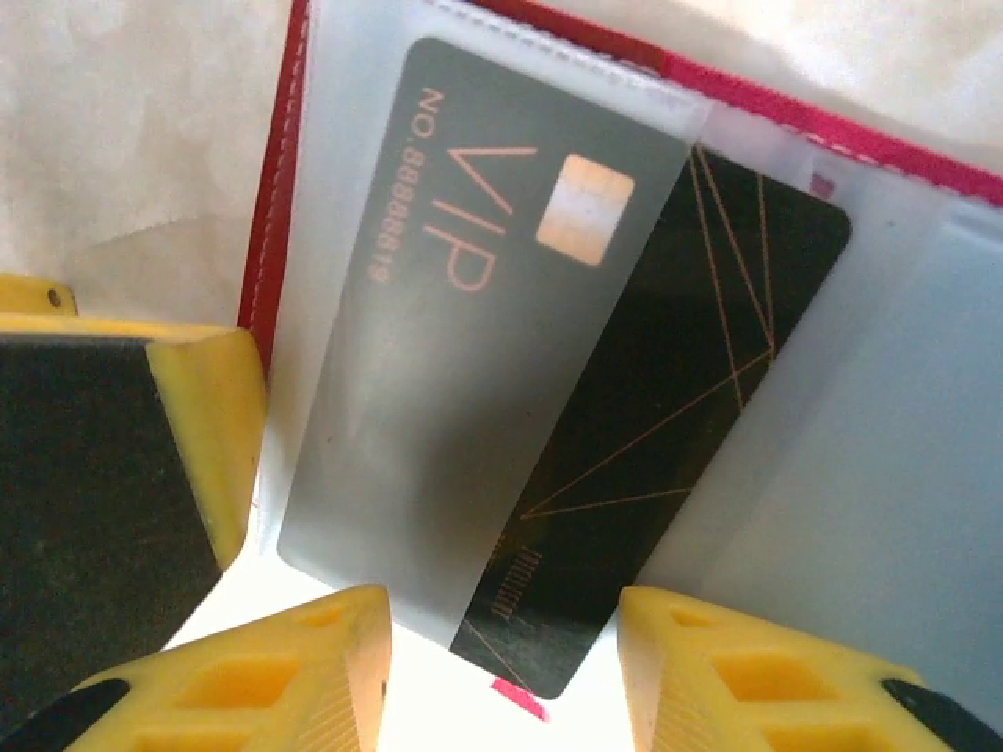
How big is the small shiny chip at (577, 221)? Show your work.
Actual size: about 1.1 cm
Edges: (563, 254), (603, 166)
Apparent size = sqrt((603 - 563)^2 + (254 - 166)^2) = 97 px
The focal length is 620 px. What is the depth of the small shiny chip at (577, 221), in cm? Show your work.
Depth = focal length * actual size / apparent size = 620 * 1.1 / 97 = 7.0 cm
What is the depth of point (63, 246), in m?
0.150
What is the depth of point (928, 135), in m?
0.067
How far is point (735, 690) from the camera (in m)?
0.072
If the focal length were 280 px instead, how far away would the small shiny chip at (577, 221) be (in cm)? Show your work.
Depth = focal length * actual size / apparent size = 280 * 1.1 / 97 = 3.2 cm
